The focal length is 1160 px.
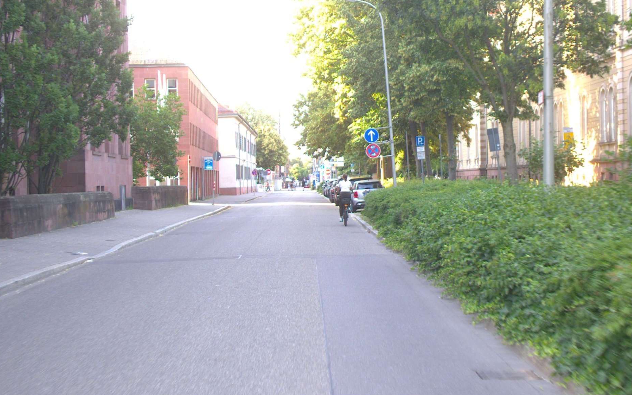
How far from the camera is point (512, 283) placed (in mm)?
11491

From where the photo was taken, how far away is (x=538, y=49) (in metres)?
27.4

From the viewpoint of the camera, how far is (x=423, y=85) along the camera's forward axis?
47.6 meters

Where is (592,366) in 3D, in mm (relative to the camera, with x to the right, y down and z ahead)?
(1993, 1208, 8370)

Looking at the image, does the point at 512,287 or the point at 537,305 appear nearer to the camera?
the point at 537,305

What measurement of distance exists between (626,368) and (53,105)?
97.3 feet

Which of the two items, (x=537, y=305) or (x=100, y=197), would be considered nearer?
(x=537, y=305)

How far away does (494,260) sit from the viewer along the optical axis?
13458 mm

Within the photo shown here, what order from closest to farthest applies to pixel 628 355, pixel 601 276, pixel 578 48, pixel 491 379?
pixel 628 355, pixel 601 276, pixel 491 379, pixel 578 48

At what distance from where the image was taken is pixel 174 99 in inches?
2742

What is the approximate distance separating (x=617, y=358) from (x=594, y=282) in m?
0.94

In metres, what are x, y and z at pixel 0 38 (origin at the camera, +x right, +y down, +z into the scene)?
(-8.36, -4.20, 30.74)

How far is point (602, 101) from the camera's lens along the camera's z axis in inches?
2897

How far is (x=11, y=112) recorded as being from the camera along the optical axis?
3238 cm

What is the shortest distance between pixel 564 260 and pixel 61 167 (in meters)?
28.3

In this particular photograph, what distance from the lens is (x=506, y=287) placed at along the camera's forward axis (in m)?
11.5

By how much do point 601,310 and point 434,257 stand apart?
9.59 metres

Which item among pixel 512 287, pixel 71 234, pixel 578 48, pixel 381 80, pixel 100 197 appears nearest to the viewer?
pixel 512 287

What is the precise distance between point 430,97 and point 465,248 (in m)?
34.1

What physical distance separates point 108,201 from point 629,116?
116 ft

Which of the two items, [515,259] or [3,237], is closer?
[515,259]

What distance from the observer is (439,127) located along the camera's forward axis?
57.4m

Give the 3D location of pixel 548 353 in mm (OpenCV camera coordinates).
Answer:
(1875, 1251, 9399)
